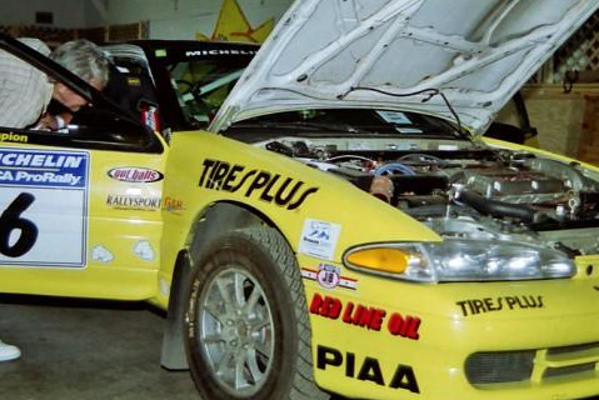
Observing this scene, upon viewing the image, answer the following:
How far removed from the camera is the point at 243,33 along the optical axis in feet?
36.1

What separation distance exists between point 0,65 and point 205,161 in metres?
0.91

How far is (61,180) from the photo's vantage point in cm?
285

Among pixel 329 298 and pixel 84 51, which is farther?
pixel 84 51

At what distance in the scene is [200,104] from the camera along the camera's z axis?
336 cm

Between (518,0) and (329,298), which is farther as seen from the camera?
(518,0)

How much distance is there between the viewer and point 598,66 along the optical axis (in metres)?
7.95

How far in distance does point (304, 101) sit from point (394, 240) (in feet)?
3.85

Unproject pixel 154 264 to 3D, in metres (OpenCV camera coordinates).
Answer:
(-0.55, 0.24, 2.94)

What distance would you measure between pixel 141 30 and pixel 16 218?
1086cm

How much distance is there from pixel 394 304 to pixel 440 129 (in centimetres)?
173

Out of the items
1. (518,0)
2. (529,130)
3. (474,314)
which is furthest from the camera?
(529,130)

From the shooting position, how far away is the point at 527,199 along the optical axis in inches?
112

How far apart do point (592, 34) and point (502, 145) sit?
16.5ft

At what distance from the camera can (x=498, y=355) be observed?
2.13 m

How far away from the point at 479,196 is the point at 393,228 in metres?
0.58

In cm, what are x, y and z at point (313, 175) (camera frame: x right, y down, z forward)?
(4, -8, 242)

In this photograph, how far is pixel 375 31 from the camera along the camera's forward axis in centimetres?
308

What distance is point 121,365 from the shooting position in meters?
3.16

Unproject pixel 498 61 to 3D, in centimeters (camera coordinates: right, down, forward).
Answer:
(92, -64, 365)

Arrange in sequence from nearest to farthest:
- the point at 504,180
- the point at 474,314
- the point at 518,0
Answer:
the point at 474,314
the point at 504,180
the point at 518,0

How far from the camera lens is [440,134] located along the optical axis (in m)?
3.61

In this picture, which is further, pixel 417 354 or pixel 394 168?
pixel 394 168
